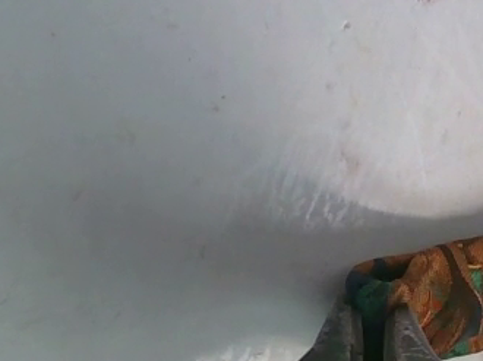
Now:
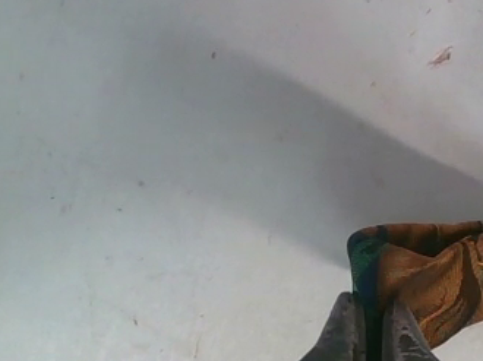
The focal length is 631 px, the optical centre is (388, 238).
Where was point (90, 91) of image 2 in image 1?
out of view
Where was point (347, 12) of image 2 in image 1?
out of view
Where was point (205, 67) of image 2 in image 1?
out of view
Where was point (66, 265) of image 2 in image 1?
out of view
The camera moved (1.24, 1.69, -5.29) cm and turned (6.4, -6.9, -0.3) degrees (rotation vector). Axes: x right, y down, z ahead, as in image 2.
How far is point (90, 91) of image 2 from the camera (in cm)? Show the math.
Match in image 1: out of view, so can't triangulate
Estimated depth ≈ 14.6 cm
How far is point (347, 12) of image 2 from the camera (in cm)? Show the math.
Match in image 1: out of view, so can't triangulate
Estimated depth ≈ 17.9 cm
